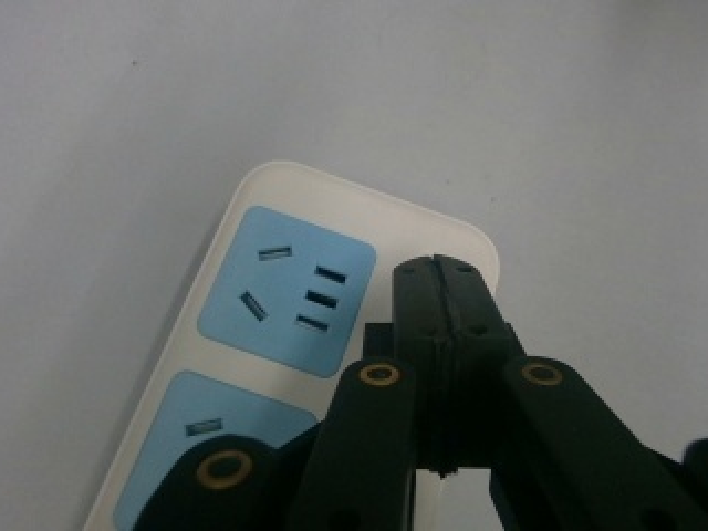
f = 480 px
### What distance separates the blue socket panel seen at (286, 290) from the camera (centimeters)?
11.8

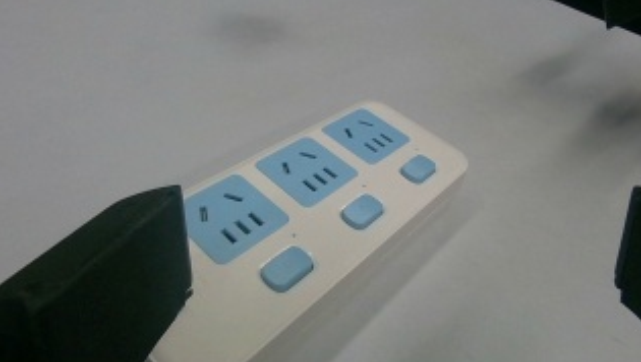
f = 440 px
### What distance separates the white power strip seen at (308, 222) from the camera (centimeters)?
17.9

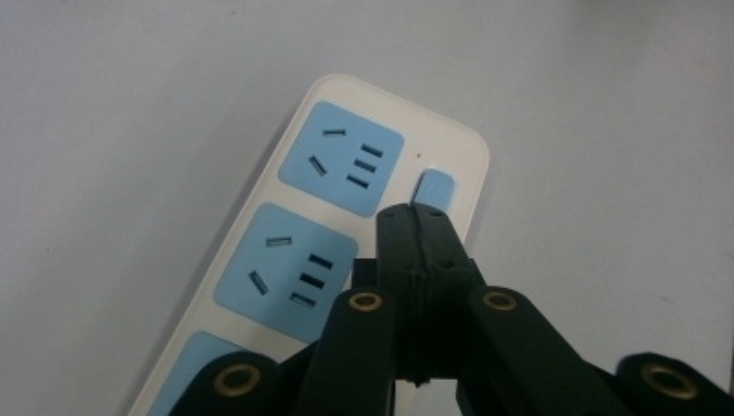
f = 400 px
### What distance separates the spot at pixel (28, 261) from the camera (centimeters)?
14.1

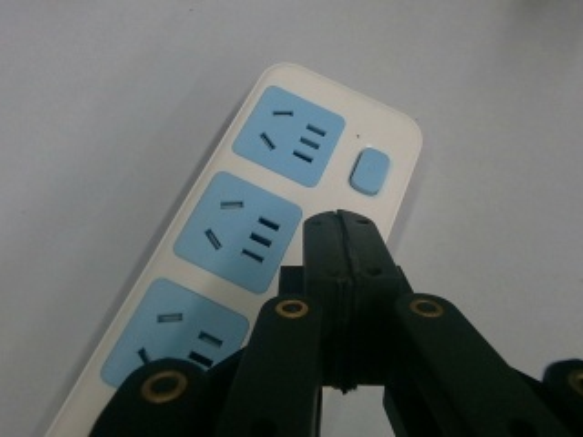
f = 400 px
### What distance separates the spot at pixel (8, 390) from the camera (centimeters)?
14.0

